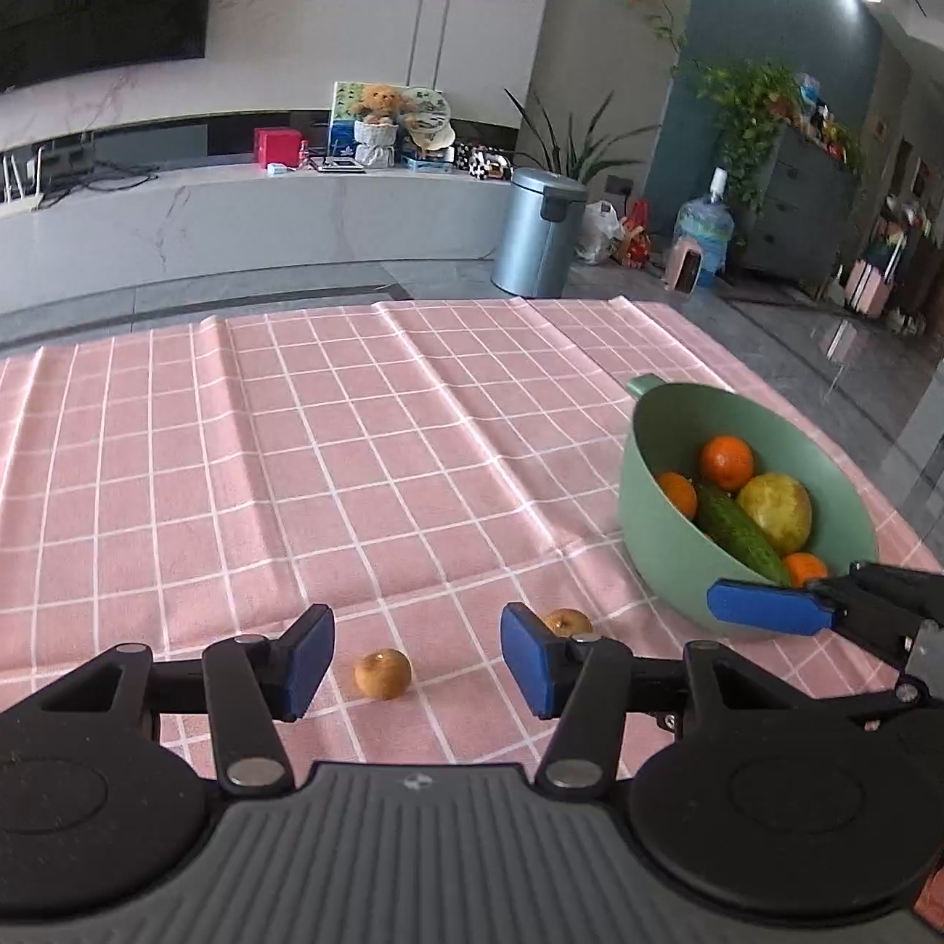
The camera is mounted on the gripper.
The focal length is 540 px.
Operator: How much is the width of the brown fruit located at x=380, y=673? A rough figure will do. Say it as you would aloud.
Robot: One inch.
Operator: Between the green bowl located at x=678, y=562 and the pink checked cloth located at x=412, y=467, what's closest to the camera?
Robot: The green bowl.
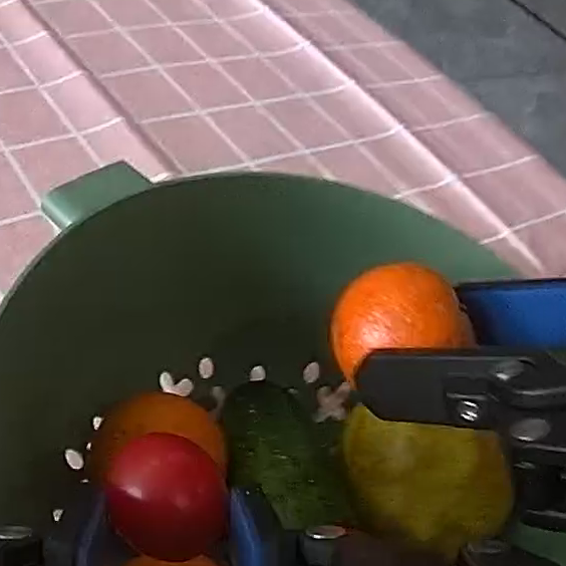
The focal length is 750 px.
Operator: How much is the width of the cherry tomato located at x=165, y=492? A rough figure will do. Say it as you would aloud.
Robot: One inch.
